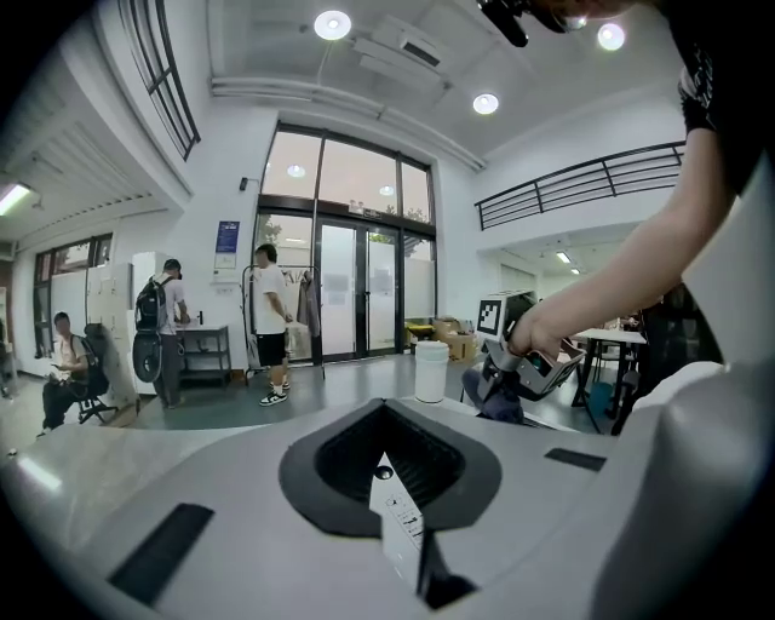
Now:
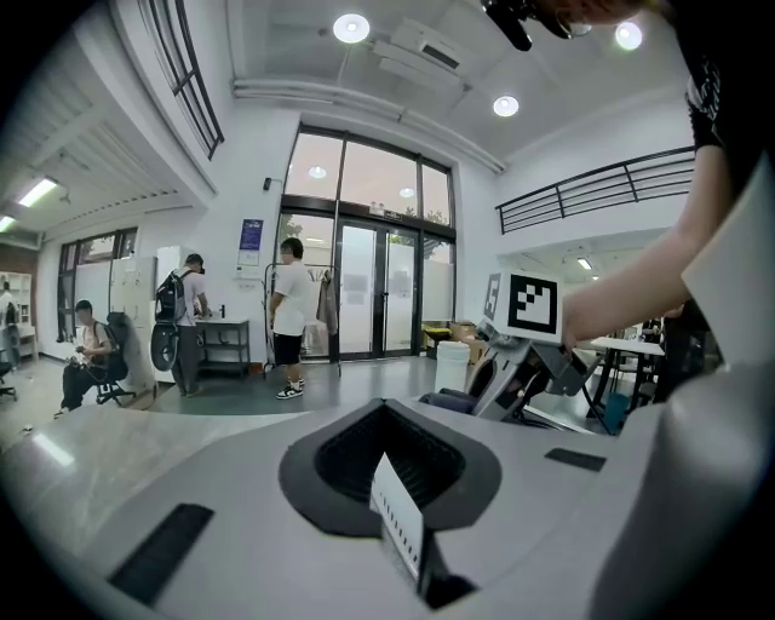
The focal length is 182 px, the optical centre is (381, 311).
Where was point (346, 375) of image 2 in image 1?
[331, 377]
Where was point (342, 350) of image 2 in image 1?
[325, 352]
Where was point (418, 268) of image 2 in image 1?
[399, 266]
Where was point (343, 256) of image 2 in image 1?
[322, 255]
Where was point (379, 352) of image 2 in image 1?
[363, 352]
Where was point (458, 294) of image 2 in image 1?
[440, 291]
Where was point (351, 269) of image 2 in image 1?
[331, 269]
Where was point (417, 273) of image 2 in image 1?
[398, 271]
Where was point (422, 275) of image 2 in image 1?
[403, 273]
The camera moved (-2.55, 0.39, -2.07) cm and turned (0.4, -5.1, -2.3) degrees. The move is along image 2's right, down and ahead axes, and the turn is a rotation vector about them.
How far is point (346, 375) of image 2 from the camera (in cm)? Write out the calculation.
In image 1: (331, 377)
Lens distortion: small
With the camera's turn undone = (331, 377) rotated by (-0.4, 5.1, 2.3) degrees = (345, 375)
Disparity in x = 345 - 346 = -1 px, too small to triangulate
Depth ~ 243.0 cm
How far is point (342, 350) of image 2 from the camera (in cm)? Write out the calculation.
In image 1: (325, 352)
Lens distortion: small
With the camera's turn undone = (325, 352) rotated by (-0.4, 5.1, 2.3) degrees = (341, 350)
Disparity in x = 341 - 342 = -1 px, too small to triangulate
Depth ~ 300.6 cm
